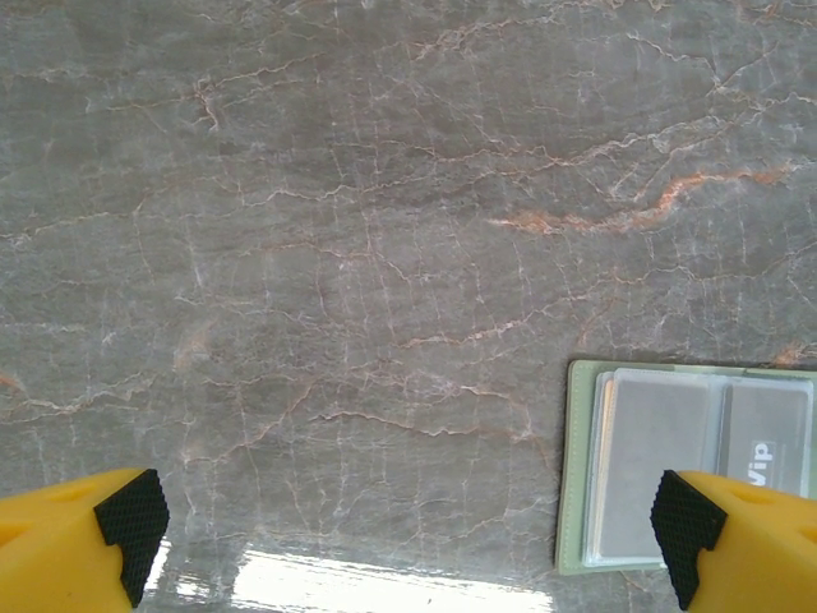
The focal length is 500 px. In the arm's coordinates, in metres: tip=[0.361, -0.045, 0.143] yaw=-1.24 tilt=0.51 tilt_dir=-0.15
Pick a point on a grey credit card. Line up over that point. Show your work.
Grey credit card: at (767, 414)
Where the gripper would land: (336, 386)
Gap right in the image ~ 0.223 m
Gap up in the image ~ -0.024 m
Image right, in the arm's axes = (cos(yaw), sin(yaw)) = (cos(-1.24), sin(-1.24)) = (0.325, -0.946)
Image up, in the arm's axes = (-sin(yaw), cos(yaw)) = (0.946, 0.325)
Move = gap right * image right + gap up * image up = 0.223 * (0.325, -0.946) + (-0.024) * (0.946, 0.325) = (0.050, -0.219) m
New position = tip + move = (0.361, -0.045) + (0.050, -0.219) = (0.411, -0.264) m
Length of the move = sqrt(0.050**2 + (-0.219)**2) = 0.225 m
Lined up to begin with (within 0.02 m)? 0.225 >= 0.02, so no
